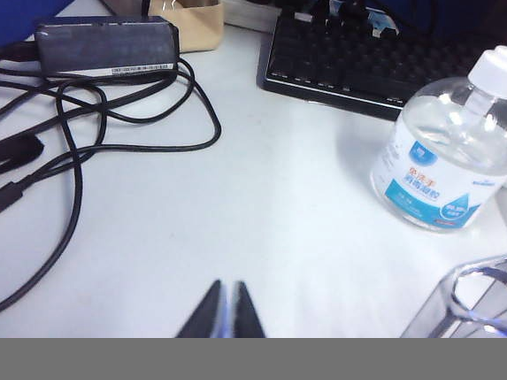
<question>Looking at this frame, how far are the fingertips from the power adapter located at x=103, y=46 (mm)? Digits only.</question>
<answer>292</answer>
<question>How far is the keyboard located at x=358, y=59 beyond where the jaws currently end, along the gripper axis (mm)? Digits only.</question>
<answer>339</answer>
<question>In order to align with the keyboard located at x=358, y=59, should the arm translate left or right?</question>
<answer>right</answer>
